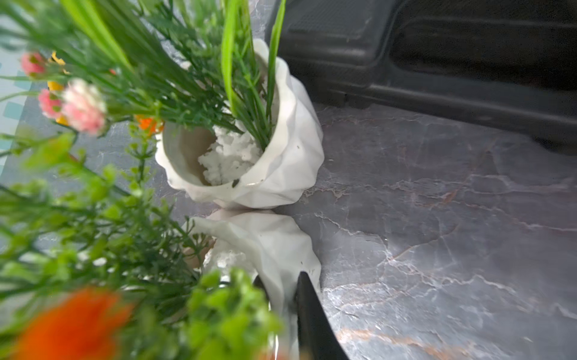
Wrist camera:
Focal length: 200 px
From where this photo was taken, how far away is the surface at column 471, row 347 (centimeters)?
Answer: About 11.6 cm
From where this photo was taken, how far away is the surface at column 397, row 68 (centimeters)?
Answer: About 10.8 cm
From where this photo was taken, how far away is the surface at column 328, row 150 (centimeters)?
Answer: About 15.9 cm
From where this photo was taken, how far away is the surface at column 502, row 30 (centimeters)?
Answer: About 9.9 cm
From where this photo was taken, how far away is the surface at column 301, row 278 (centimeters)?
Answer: About 8.7 cm
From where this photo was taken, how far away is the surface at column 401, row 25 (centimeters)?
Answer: About 11.1 cm
